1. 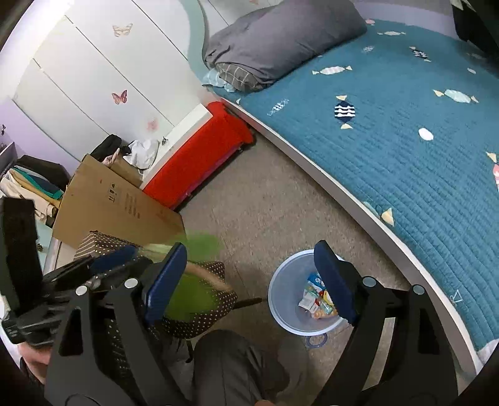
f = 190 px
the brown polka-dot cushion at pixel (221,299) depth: 14.7 inches
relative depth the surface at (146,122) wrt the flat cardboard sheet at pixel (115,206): 15.9 inches
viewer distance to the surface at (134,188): 42.0 inches
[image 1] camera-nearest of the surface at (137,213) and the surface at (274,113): the surface at (274,113)
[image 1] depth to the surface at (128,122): 45.4 inches
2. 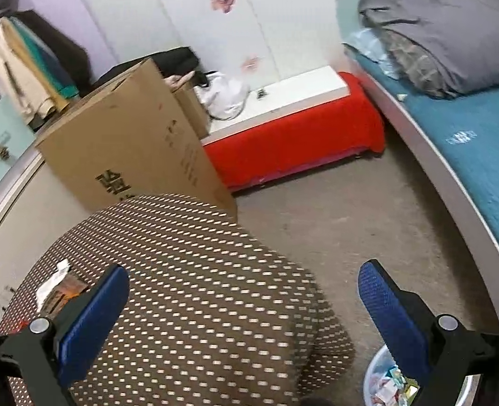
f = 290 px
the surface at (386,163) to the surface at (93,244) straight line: 48.5 inches
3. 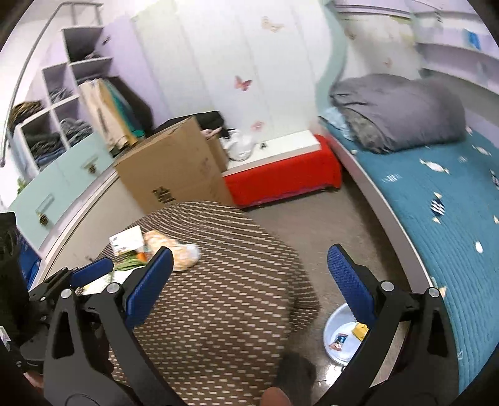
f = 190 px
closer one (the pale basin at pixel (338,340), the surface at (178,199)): the pale basin at pixel (338,340)
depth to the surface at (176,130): 32.1 inches
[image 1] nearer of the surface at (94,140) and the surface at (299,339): the surface at (299,339)
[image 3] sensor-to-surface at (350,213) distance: 44.5 inches
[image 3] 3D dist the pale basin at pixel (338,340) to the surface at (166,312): 28.0 inches
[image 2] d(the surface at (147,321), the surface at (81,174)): 32.4 inches
